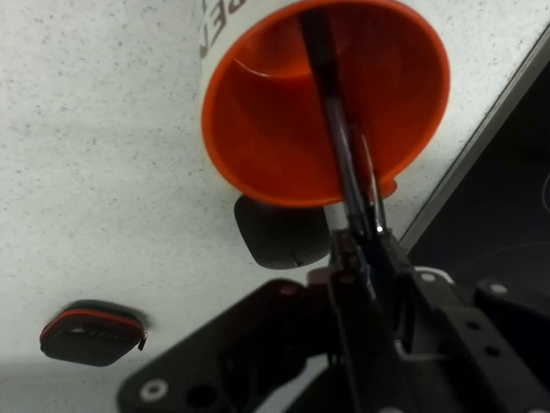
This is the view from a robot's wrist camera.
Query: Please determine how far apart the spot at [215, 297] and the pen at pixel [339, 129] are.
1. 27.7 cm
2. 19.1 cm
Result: 1. 27.7 cm
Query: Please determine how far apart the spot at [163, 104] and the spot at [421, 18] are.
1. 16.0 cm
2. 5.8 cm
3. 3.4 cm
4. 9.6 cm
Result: 1. 16.0 cm
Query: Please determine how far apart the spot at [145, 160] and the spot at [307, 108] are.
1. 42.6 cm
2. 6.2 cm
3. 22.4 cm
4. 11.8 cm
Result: 4. 11.8 cm
